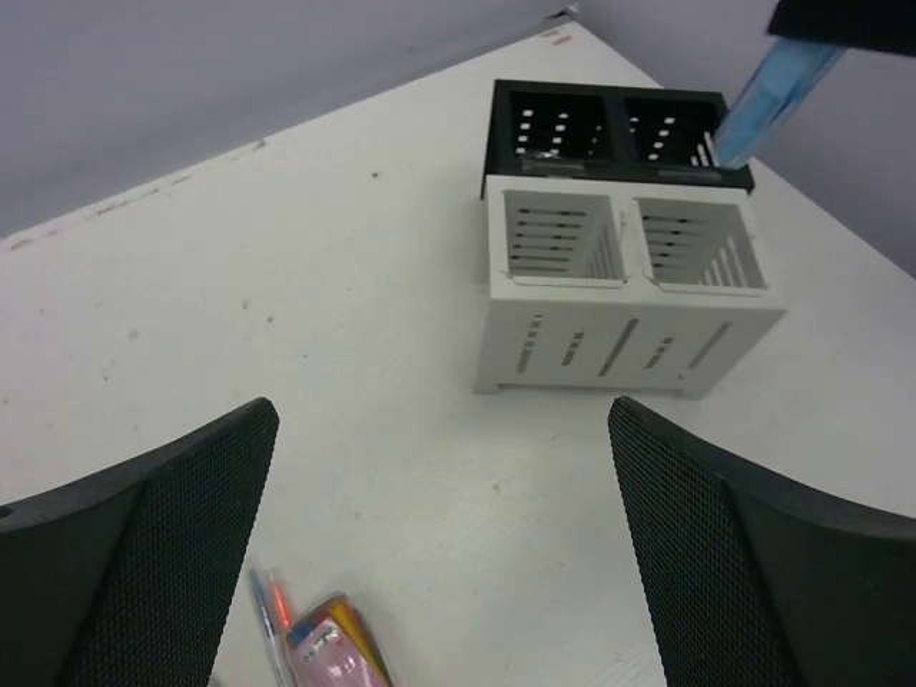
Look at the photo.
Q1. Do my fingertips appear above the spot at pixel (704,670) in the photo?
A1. Yes.

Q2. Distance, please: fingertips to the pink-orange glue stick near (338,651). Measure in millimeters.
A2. About 227 millimeters.

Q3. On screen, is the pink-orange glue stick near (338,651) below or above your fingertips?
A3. Below.

